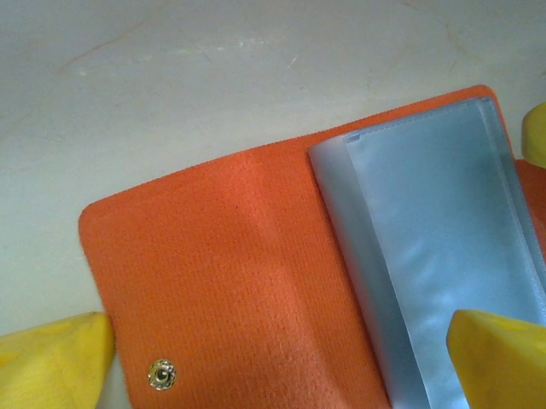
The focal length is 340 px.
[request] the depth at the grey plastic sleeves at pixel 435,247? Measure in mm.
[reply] 103 millimetres
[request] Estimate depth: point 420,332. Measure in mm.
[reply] 100 millimetres
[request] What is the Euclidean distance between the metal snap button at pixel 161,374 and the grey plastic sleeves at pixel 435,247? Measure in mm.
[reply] 89 millimetres
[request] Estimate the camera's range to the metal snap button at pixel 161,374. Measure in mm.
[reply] 94 millimetres
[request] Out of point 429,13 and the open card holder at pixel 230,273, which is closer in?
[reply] the open card holder at pixel 230,273
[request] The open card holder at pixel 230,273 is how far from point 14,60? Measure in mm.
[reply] 86 millimetres
